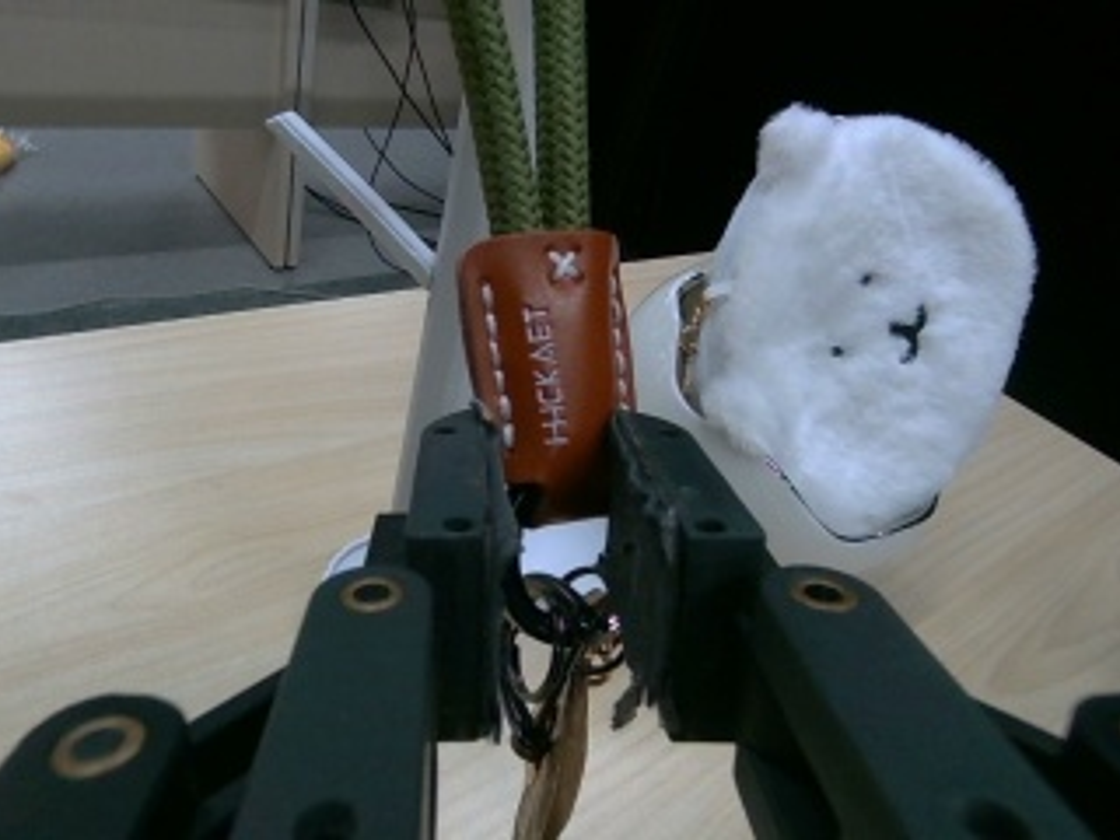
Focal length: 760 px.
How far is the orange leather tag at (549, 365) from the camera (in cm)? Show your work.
Actual size ≈ 3.5 cm
Opposite edges: (532, 231), (570, 516)
Apparent size = √((570 − 532)² + (516 − 231)²) = 288 px
Depth = focal length × actual size / apparent size = 760 × 3.5 / 288 = 9.2 cm
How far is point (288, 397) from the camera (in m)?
0.36
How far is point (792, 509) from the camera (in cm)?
25.0
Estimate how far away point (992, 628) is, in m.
0.34
